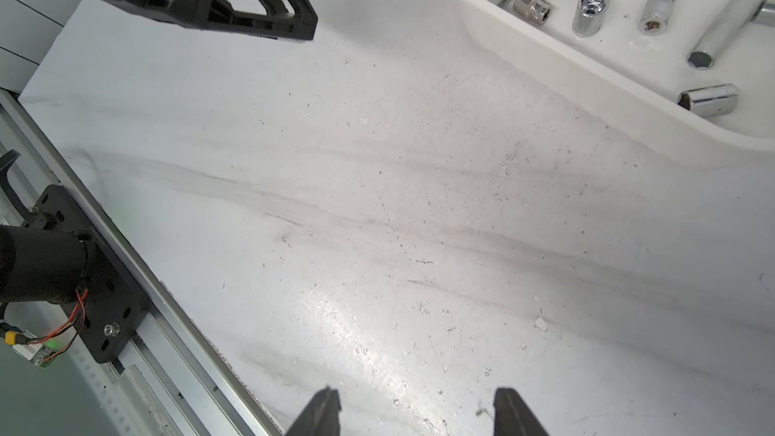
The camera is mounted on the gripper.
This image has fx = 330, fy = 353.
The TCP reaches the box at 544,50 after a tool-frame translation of 0.072 m right, 0.083 m up and 0.152 m forward.
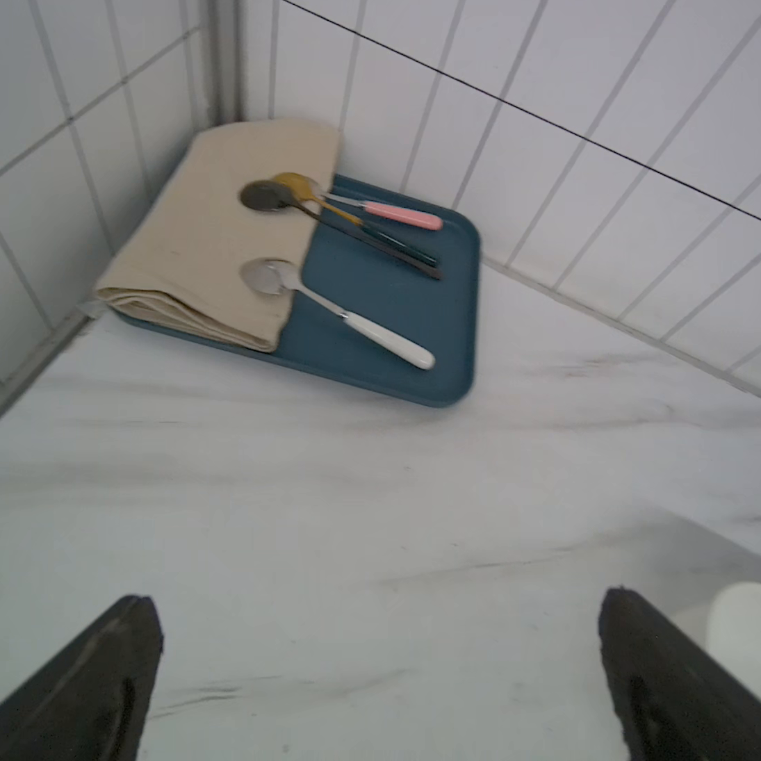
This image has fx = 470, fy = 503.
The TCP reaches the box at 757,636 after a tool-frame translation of 0.286 m right, 0.238 m down and 0.147 m forward.
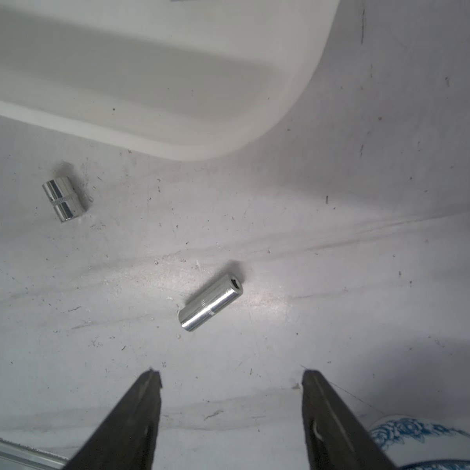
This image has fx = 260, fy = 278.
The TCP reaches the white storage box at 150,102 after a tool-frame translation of 0.051 m left, 0.084 m up and 0.115 m forward.
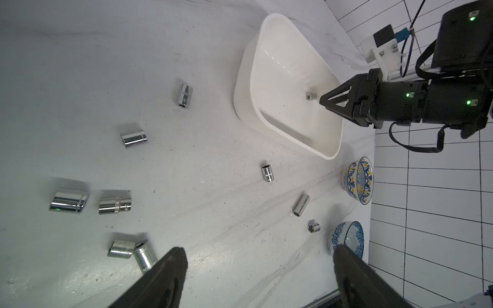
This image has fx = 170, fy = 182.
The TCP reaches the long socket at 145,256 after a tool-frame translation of 0.119 m left, 0.093 m down and 0.060 m forward.
